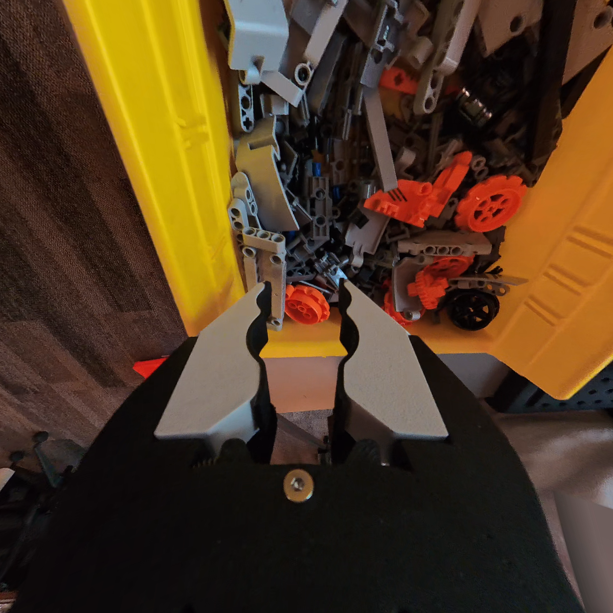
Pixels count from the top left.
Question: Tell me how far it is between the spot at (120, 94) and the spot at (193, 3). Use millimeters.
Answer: Somewhere around 62 mm.

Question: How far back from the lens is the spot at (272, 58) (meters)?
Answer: Looks like 0.109 m.

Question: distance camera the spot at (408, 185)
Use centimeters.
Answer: Maybe 15.3 cm.

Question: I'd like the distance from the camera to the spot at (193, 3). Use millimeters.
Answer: It's about 92 mm away.

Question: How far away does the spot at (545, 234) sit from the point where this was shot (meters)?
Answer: Approximately 0.159 m.

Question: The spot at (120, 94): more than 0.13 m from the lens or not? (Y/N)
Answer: N

